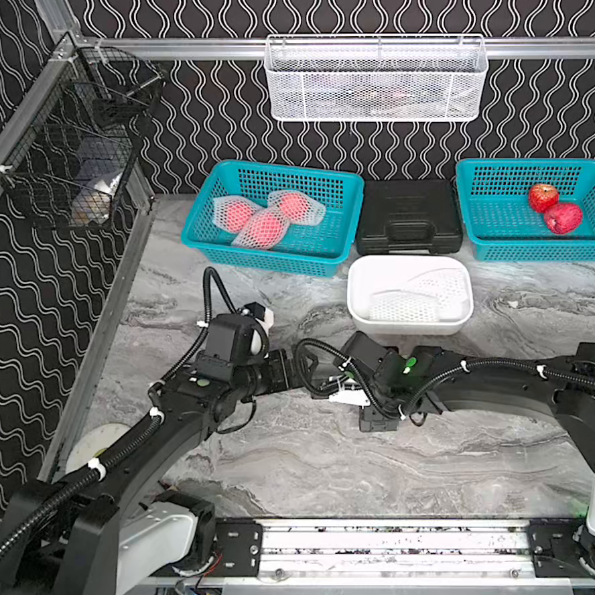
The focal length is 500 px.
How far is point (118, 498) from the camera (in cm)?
45.2
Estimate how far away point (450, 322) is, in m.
0.944
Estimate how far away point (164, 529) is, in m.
0.583
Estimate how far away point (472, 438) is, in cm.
86.9
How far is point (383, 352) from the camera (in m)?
0.692
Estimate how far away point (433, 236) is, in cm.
108.5
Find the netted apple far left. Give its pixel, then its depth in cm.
(231, 211), 109.9 cm
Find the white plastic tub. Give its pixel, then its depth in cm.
(392, 294), 98.3 cm
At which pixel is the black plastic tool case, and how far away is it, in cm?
(398, 217), 111.4 cm
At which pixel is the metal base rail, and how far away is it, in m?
(457, 561), 0.754 m
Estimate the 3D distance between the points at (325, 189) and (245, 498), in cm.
65.7
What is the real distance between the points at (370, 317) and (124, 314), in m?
0.504
